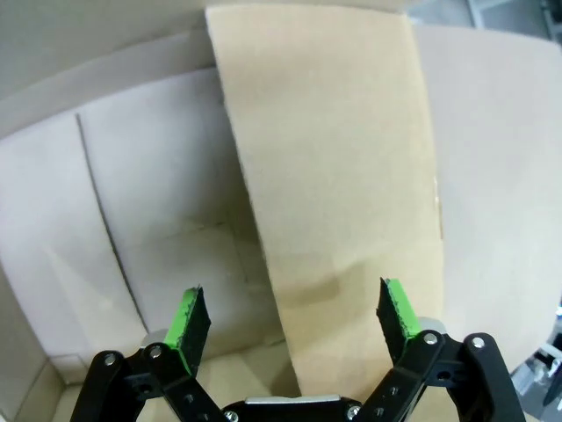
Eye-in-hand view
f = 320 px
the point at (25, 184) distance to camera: 21 centimeters
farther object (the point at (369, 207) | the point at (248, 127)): the point at (369, 207)
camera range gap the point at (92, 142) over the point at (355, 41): 7 centimeters
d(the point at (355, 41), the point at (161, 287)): 23 centimeters
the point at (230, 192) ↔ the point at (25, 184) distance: 18 centimeters
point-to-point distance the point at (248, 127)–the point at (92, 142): 15 centimeters
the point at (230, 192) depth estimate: 25 centimeters
